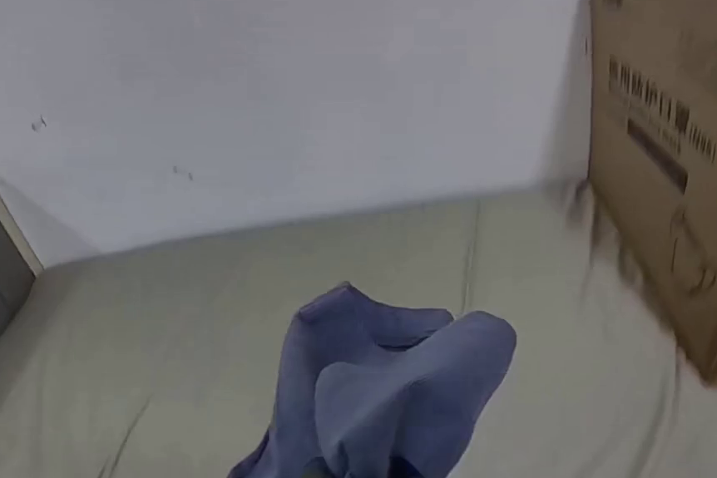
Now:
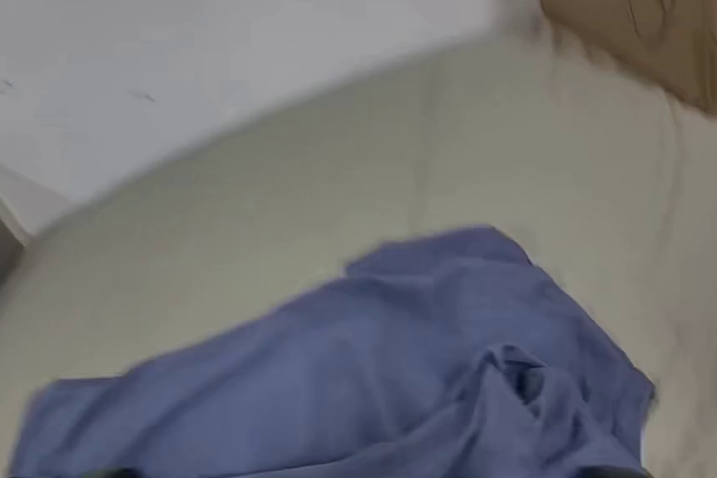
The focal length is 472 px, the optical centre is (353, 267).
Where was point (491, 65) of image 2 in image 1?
[530, 244]
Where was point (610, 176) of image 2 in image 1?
[607, 441]
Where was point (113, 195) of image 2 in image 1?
[137, 259]
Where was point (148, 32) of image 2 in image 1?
[200, 114]
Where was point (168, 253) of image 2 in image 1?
[205, 383]
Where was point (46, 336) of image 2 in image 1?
[76, 428]
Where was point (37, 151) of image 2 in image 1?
[63, 193]
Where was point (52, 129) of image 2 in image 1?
[84, 177]
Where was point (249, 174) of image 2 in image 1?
[287, 310]
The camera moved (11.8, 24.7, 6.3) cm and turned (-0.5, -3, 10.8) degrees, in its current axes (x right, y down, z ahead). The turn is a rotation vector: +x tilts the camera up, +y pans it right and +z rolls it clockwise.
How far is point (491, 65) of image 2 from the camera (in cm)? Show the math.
Same point in image 1: (530, 244)
Lens distortion: too large to triangulate
Estimated depth ≈ 77.9 cm
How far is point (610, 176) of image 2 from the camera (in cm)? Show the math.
Same point in image 1: (607, 441)
Lens distortion: too large to triangulate
Estimated depth ≈ 44.5 cm
